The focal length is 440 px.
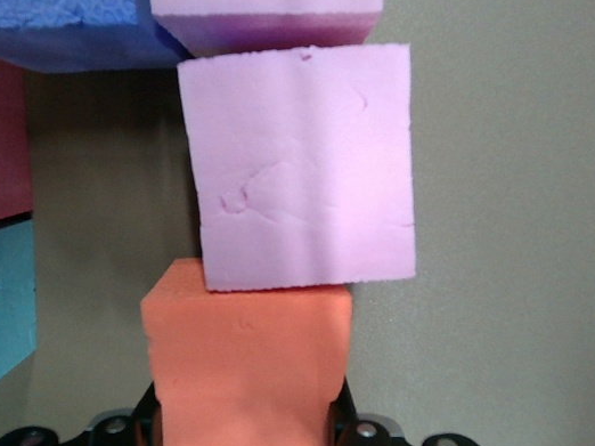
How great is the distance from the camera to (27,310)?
178 mm

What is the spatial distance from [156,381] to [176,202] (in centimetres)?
7.8

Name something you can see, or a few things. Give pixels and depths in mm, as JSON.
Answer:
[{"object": "pink block", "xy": [306, 177], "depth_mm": 117}, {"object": "orange block", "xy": [245, 375], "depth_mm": 122}]

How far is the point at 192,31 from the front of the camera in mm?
123

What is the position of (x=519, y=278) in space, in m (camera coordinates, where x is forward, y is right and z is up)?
(0.184, 0.091, -0.023)

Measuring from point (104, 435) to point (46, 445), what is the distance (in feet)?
0.04

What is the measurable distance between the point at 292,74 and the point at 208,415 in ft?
0.32

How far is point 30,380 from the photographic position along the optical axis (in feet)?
0.62

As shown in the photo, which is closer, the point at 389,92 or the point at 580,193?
the point at 389,92

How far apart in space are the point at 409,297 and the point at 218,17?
5.06 inches

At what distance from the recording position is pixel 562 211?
0.592 feet

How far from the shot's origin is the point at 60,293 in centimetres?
18.2

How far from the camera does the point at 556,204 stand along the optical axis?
0.590 feet

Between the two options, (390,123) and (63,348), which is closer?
(390,123)

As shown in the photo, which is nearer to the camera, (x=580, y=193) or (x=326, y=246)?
(x=326, y=246)

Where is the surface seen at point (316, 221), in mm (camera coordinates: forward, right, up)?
(119, 5, 0)

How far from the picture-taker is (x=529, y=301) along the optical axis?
0.610 feet

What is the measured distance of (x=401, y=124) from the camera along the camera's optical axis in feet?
0.38
